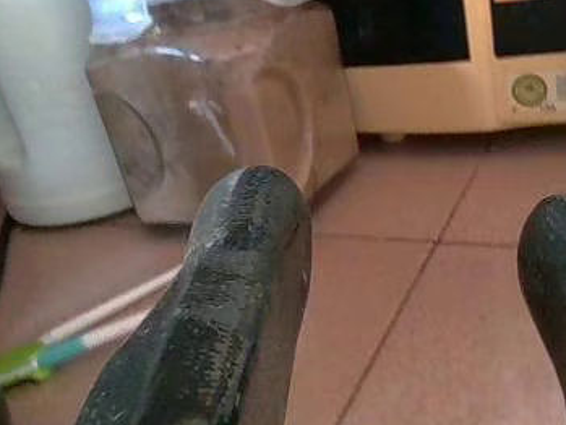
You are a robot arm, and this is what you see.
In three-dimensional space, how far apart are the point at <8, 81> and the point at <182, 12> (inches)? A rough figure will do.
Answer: 5 inches
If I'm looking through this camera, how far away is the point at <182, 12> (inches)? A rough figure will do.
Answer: 13 inches
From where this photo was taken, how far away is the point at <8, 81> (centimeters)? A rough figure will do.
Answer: 40 centimeters
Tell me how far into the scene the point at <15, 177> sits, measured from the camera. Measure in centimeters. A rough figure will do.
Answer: 44 centimeters
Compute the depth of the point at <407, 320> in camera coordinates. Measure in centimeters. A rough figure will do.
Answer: 28 centimeters
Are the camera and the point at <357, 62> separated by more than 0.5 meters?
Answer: no
